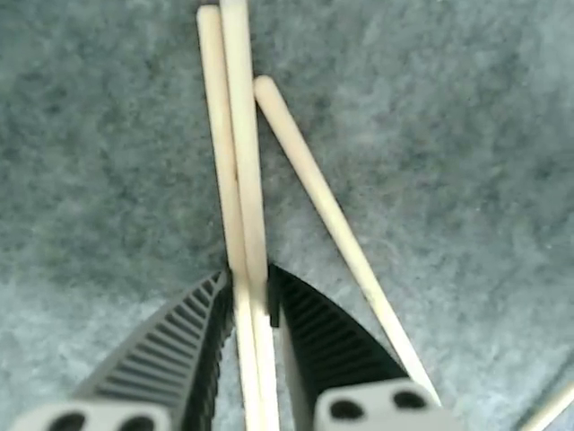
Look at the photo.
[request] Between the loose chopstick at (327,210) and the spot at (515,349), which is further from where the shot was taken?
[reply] the spot at (515,349)
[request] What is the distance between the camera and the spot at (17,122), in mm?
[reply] 94 mm
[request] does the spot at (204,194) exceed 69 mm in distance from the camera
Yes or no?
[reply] yes
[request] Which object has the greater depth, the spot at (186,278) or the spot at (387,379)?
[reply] the spot at (186,278)
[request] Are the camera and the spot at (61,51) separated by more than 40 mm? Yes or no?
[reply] yes
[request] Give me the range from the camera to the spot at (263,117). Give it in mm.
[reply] 113 mm
